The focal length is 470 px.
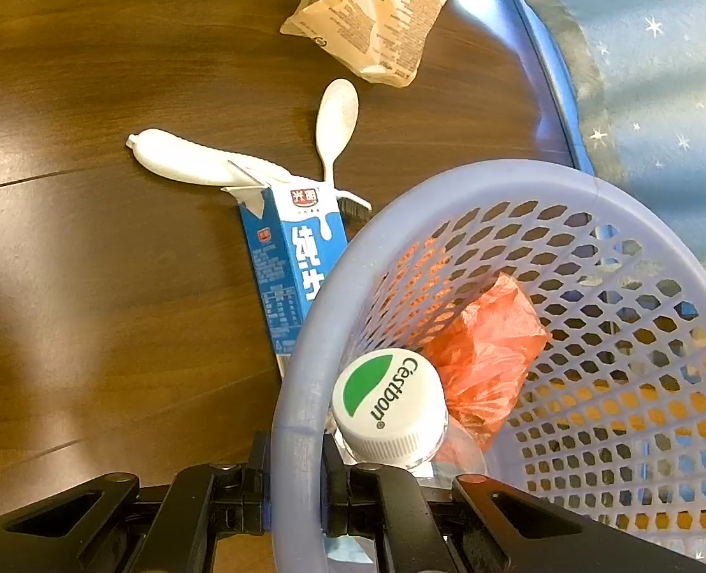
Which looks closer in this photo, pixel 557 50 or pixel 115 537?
pixel 115 537

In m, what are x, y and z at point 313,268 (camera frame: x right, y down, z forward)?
(-0.022, -0.010, 0.266)

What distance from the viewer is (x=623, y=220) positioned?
164mm

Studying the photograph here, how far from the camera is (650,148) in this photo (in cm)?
57.4

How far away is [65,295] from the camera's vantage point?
0.213m

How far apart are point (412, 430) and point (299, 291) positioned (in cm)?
15.8

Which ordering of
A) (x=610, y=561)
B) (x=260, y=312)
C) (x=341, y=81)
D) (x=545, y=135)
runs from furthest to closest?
(x=545, y=135)
(x=341, y=81)
(x=260, y=312)
(x=610, y=561)

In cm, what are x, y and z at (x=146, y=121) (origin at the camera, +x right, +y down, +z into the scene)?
(-12.0, -10.2, 25.7)

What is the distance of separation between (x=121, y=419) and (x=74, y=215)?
0.112 meters

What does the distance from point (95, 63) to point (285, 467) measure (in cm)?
26.5

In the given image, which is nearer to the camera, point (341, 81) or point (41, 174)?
point (41, 174)

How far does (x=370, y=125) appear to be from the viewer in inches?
15.25

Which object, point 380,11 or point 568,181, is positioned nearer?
point 568,181

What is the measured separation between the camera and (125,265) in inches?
9.37

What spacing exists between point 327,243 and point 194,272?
0.256 ft

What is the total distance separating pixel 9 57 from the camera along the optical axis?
0.201 m

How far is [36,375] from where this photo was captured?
0.196m

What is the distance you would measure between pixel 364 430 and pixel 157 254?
18.8 centimetres

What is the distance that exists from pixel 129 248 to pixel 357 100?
0.233 meters

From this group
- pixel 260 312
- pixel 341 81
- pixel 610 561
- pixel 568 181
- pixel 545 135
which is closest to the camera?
pixel 610 561

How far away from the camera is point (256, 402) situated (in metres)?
0.278

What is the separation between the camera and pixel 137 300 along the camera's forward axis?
0.240 m

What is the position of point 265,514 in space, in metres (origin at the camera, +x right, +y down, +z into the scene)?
(-0.018, 0.048, 0.092)
